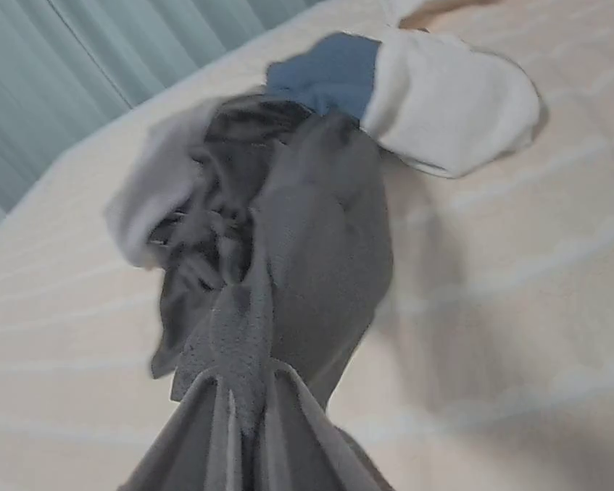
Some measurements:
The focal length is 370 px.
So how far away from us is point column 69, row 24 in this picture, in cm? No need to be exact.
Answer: 130
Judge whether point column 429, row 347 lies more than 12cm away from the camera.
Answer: Yes
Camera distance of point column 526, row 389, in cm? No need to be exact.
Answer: 18
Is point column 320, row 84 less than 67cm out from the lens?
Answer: Yes
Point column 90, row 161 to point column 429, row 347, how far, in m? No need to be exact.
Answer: 1.15
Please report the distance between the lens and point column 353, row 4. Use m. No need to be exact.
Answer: 0.78
